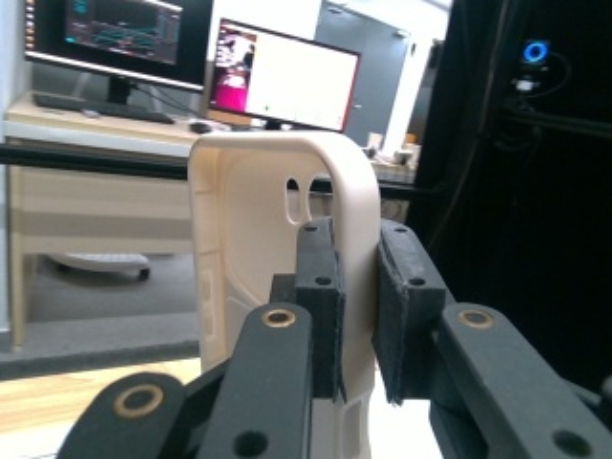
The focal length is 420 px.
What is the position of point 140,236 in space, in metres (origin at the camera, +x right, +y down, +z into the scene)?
(-0.563, 0.023, 1.418)

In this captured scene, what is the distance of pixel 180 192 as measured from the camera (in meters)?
1.411

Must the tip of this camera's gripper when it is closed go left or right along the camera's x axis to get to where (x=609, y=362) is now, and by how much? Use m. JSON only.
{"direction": "right", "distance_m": 0.882}

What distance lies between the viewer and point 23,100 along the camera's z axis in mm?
1324

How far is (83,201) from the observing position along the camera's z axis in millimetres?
1289

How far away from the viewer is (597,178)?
4.017 ft

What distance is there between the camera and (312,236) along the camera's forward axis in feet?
0.350

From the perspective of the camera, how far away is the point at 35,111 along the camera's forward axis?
1.210 metres

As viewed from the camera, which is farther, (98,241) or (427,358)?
(98,241)

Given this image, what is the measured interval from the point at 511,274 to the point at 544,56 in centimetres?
75.7

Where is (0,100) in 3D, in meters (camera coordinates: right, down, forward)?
(-0.795, -0.337, 1.081)

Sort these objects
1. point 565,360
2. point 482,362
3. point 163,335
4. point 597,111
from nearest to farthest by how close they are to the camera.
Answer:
1. point 482,362
2. point 597,111
3. point 565,360
4. point 163,335

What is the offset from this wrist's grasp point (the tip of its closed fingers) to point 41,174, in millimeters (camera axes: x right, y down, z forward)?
(-781, -166, 1093)

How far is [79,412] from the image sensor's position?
0.394 meters

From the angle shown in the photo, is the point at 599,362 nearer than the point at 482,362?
No

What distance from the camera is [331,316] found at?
82 mm

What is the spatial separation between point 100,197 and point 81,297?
1.957 ft

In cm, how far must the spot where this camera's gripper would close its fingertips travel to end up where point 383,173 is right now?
168.5

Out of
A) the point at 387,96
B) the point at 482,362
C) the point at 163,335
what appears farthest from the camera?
the point at 387,96

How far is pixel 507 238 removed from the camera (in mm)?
1537

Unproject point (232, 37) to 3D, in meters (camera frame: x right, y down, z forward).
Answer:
(-0.292, -0.764, 1.644)

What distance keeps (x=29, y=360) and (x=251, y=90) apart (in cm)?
126.2

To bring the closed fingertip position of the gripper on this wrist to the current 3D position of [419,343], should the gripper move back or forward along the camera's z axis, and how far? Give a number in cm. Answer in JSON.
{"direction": "back", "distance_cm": 3.4}

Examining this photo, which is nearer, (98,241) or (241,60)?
(98,241)

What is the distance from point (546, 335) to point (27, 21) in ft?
6.639

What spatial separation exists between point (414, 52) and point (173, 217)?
4.147 meters
